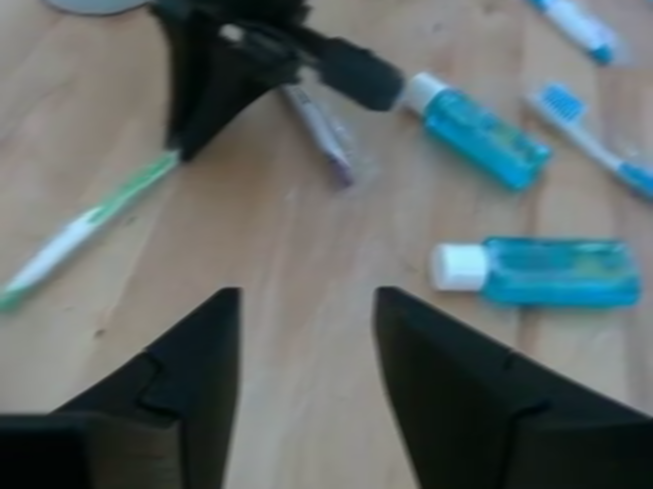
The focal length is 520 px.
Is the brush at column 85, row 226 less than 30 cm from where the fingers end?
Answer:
Yes.
